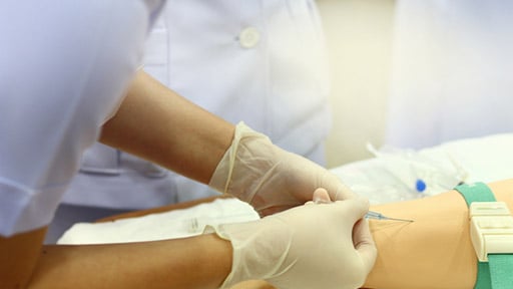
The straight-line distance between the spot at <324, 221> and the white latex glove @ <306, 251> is 0.036 meters.
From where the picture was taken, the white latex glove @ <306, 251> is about 0.975 meters away.
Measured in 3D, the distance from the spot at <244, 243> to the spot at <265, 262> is 0.026 meters.
